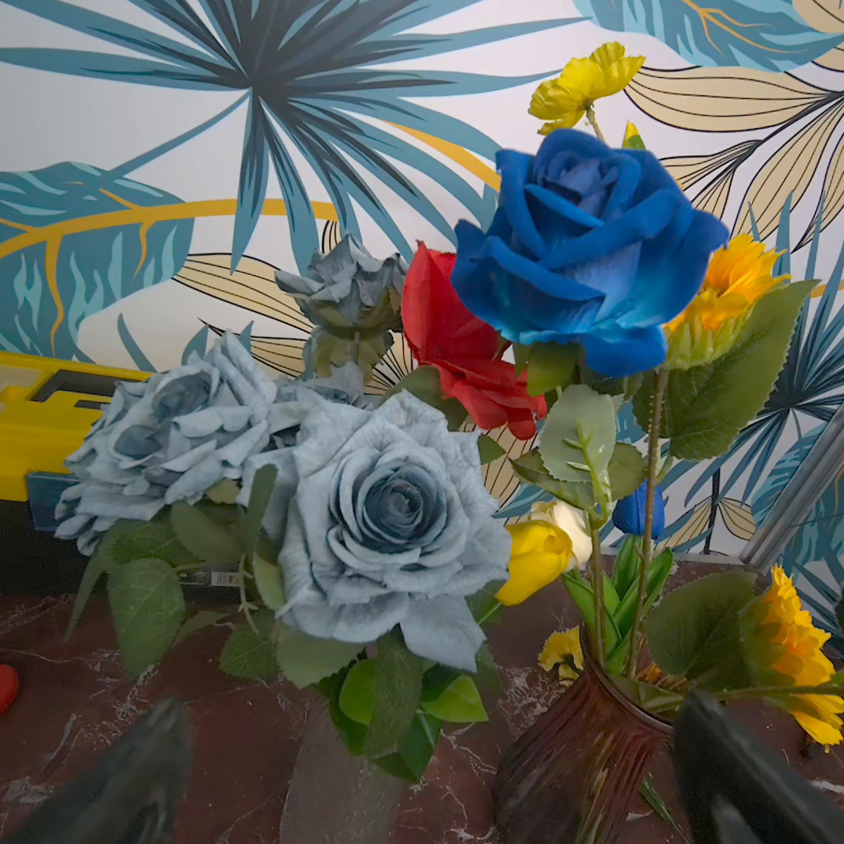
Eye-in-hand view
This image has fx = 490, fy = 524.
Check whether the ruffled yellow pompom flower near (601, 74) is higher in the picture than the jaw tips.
Yes.
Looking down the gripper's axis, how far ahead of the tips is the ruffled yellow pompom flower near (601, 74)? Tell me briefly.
31.1 cm.
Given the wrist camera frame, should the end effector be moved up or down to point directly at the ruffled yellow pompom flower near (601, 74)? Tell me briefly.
Direction: up.
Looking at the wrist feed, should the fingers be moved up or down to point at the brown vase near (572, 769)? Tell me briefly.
Shift down.
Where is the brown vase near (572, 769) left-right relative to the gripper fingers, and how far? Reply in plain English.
Roughly 10.1 cm to the right for the brown vase near (572, 769).
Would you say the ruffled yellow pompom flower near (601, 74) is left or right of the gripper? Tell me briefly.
I'd say right.
